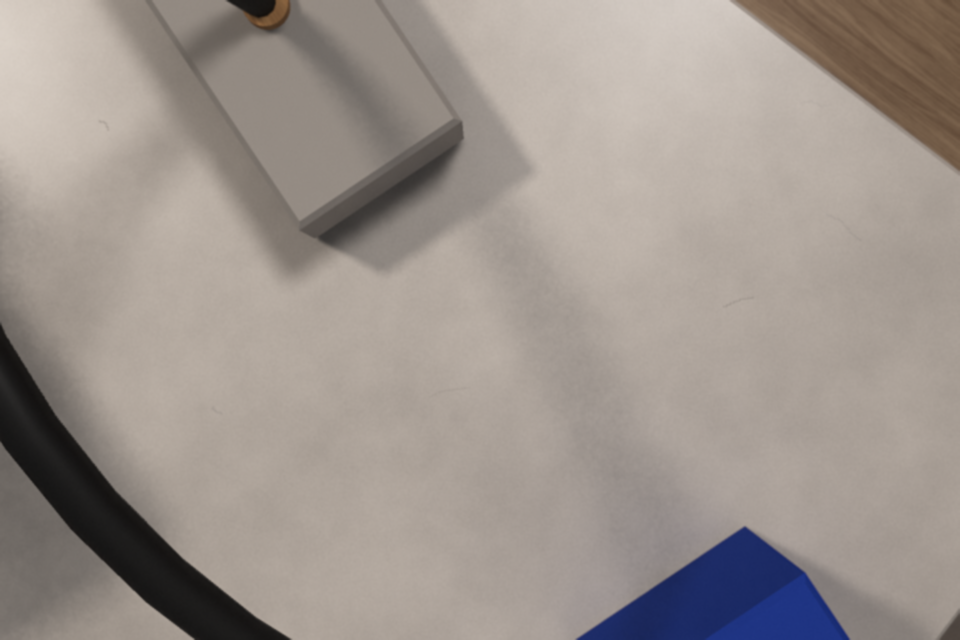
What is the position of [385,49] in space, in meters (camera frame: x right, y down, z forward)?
(-0.030, -0.085, 0.368)

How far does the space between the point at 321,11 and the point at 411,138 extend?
0.049 m

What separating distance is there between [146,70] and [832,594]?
30.1cm

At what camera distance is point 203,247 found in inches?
16.05

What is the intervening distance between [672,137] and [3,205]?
0.769 ft

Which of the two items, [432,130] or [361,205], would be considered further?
[361,205]

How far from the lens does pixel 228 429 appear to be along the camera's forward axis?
0.408 metres

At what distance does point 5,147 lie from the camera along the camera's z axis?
40.8cm

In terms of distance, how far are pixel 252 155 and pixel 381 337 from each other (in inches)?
3.12

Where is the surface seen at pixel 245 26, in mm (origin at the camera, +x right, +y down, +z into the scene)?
(-74, -92, 368)

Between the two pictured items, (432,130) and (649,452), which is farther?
(649,452)

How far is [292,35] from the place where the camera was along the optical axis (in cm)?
36.8

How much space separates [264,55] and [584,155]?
11.5 centimetres

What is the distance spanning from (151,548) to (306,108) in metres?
0.194

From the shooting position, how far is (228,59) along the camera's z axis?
368 millimetres

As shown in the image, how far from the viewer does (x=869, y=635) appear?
40.7 cm

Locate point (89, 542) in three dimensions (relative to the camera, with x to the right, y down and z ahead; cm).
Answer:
(-6.8, 3.9, 20.2)

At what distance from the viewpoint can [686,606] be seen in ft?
1.199

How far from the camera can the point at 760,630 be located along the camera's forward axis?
0.328 m

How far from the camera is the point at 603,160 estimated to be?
1.338ft
